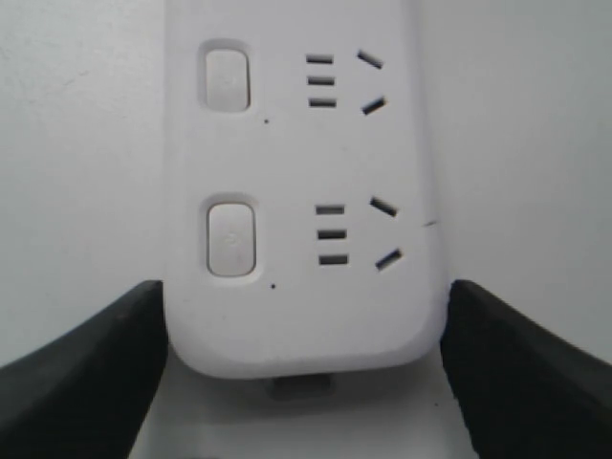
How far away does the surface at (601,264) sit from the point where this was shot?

6.3 in

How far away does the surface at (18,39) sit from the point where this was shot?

5.9 in

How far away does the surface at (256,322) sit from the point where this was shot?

4.3 in

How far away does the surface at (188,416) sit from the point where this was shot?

5.1 in

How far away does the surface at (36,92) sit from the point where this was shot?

5.7 in

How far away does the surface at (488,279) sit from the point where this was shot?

6.0 in

